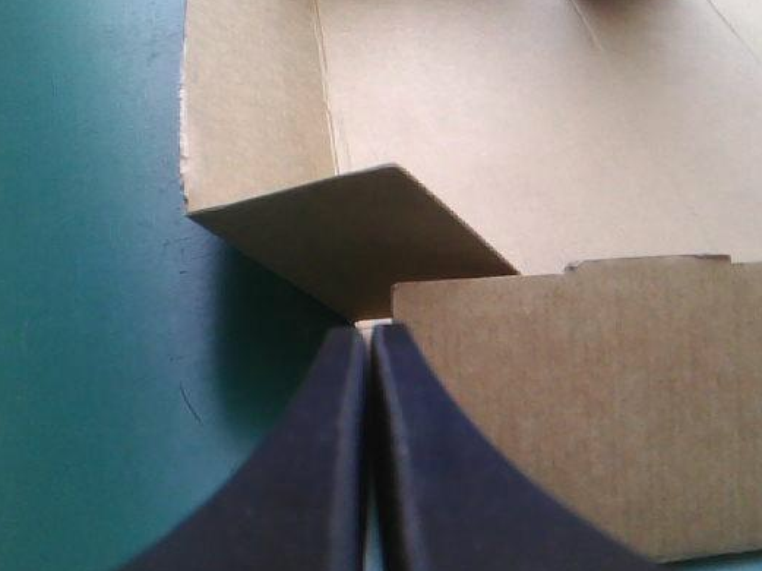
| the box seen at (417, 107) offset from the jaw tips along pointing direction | 30 cm. |
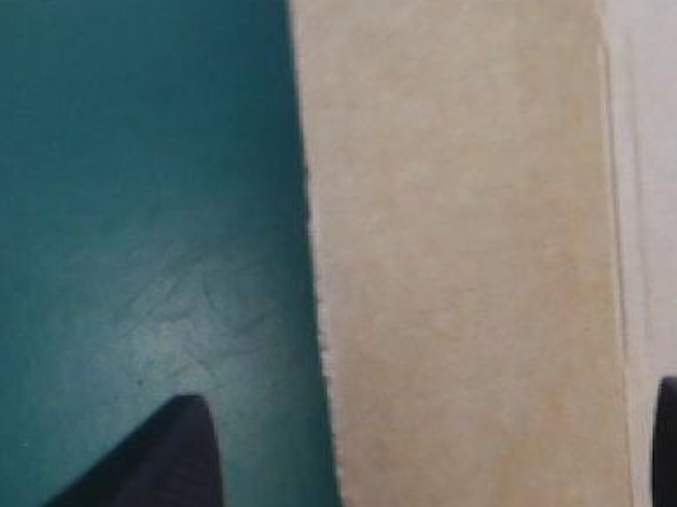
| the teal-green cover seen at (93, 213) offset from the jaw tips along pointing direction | 15 cm. |
